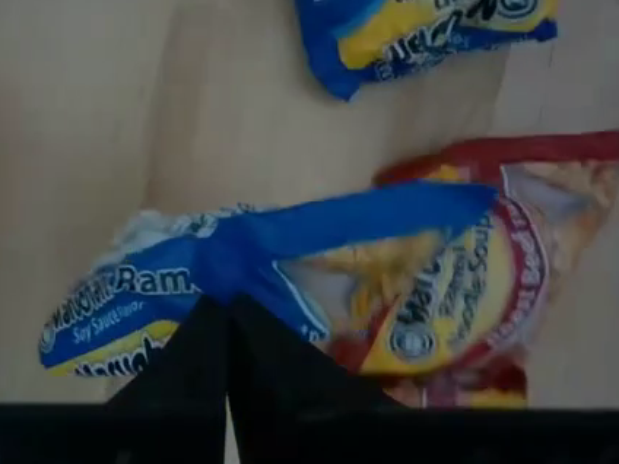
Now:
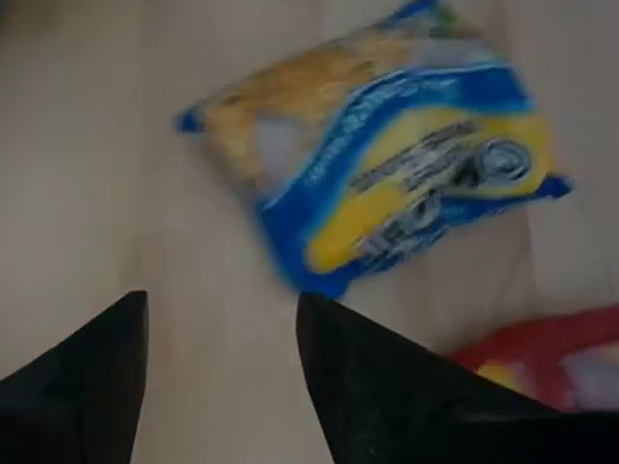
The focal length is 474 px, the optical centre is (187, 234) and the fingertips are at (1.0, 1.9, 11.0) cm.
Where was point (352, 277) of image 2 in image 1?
[364, 82]
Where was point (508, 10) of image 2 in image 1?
out of view
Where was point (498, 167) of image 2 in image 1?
[511, 3]
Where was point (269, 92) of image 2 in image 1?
out of view
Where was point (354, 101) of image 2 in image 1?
out of view
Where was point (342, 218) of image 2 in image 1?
[379, 21]
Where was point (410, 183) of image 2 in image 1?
[440, 1]
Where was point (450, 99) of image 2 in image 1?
out of view
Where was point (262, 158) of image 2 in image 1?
out of view
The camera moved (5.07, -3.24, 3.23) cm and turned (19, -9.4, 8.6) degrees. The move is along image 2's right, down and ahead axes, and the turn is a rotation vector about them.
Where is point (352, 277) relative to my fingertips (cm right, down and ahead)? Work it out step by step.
Same point in image 1: (364, 82)
Lens distortion: small
With the camera's turn undone = (364, 82) rotated by (-19, 9.4, -8.6) degrees = (431, 208)
Disparity in x = 431 - 352 = 79 px
Pixels from centre = 431 - 187 = 244 px
Depth = (focal length * move right - pixels from centre * move ahead) / disparity = (474 * 5.07 - 244 * 3.23) / 79 = (2403.18 - 788.12) / 79 = 1615.06 / 79 = 20.4 cm
Right of the camera = (x - centre x) * depth / focal length = (352 - 187) * 20.4 / 474 = 7.1 cm
Down from the camera = (y - centre y) * depth / focal length = (277 - 234) * 20.4 / 474 = 1.9 cm
Offset = (right, down, depth) - fingertips = (7.1, 1.9, 20.4) - (1.0, 1.9, 11.0) = (6.1, 0.0, 9.4) cm
Is that point where the fingertips would close? no
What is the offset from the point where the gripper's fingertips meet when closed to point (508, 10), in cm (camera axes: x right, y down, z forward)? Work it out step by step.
Same point in image 1: out of view, so can't triangulate
Depth ~ 24.0 cm
Right of the camera ~ 16.5 cm
Down from the camera ~ -11.5 cm
Offset = (right, down, depth) - fingertips = (16.5, -11.5, 24.0) - (1.0, 1.9, 11.0) = (15.5, -13.4, 13.0) cm
Is that point where the fingertips would close? no
